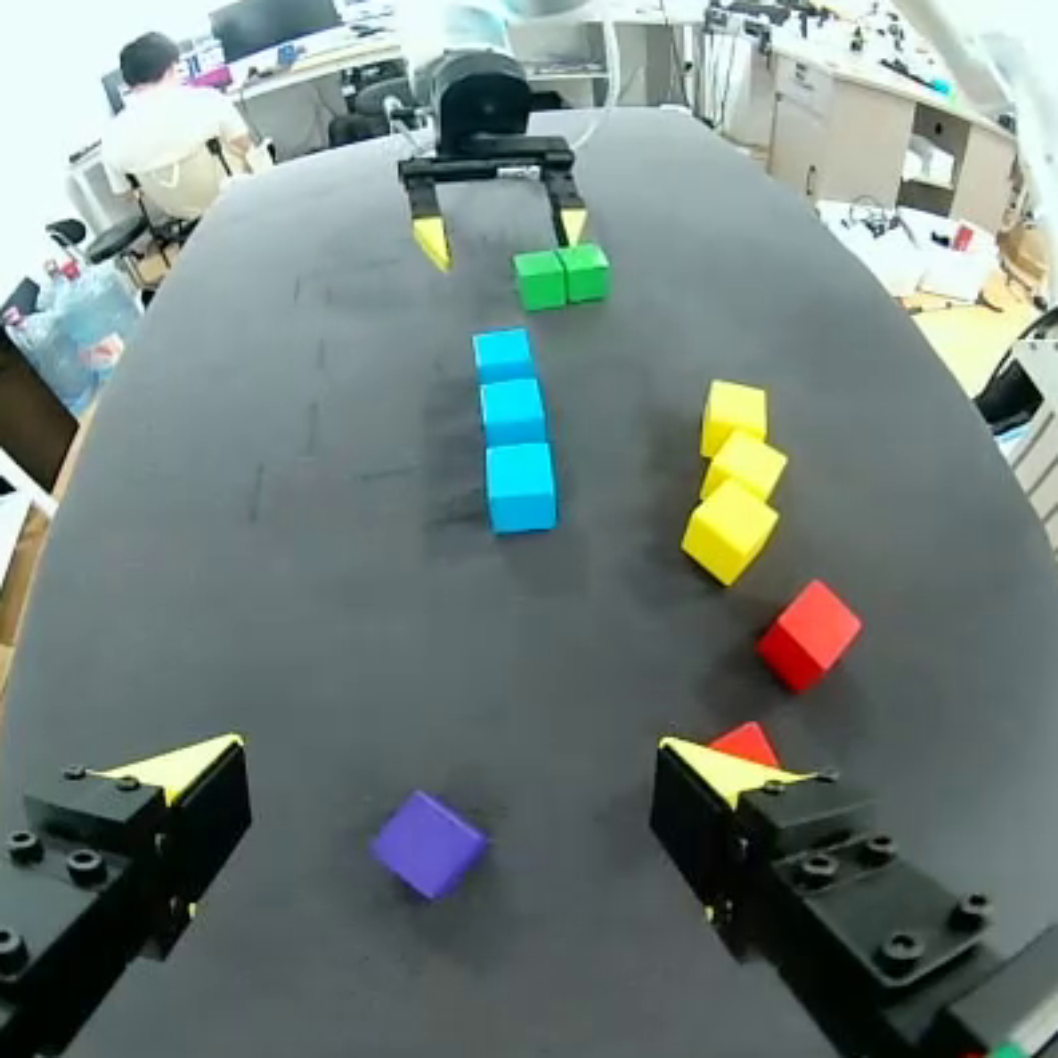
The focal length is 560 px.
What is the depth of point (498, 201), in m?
0.47
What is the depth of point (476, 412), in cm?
32.2
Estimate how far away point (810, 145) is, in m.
1.29
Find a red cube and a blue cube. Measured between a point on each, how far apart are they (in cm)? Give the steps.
Red cube: at (816, 629), depth: about 19.1 cm
Blue cube: at (519, 468), depth: about 25.8 cm
Offset in the image plane: about 13.5 cm
Depth offset = 25.8 - 19.1 = 6.7 cm
Straight-line distance = sqrt(offset in the image plane^2 + depth offset^2) = sqrt(13.5^2 + 6.7^2) = 15.1 cm
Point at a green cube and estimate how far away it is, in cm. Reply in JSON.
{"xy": [538, 268], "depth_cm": 34.4}
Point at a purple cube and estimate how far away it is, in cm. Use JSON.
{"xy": [426, 842], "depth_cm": 18.0}
